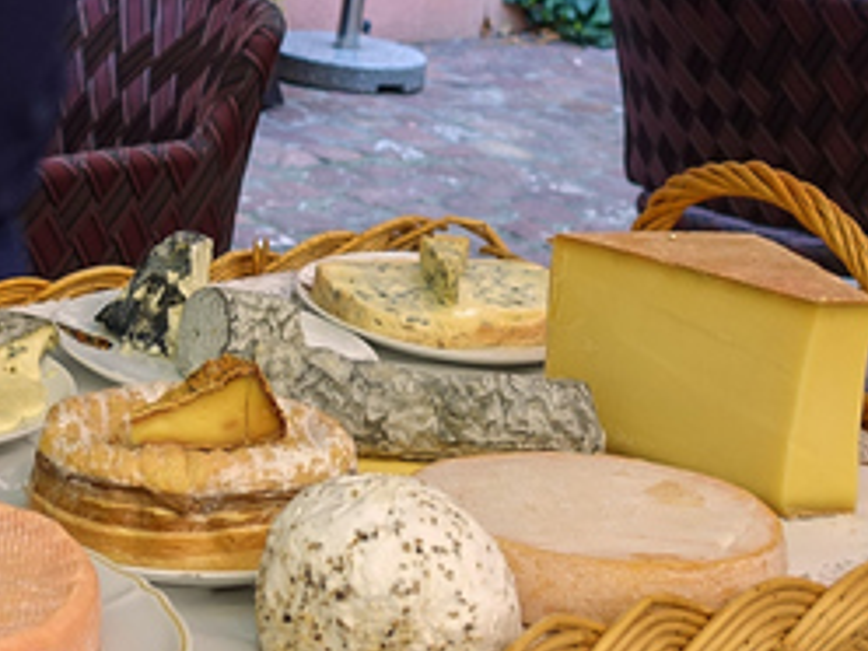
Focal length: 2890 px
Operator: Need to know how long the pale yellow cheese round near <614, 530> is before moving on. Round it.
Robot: 0.2 meters
